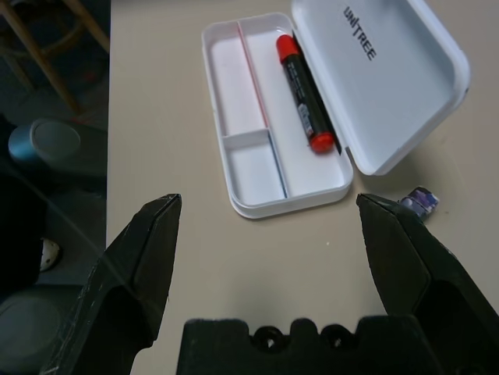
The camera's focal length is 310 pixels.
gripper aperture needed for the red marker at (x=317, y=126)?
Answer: About 0.018 m
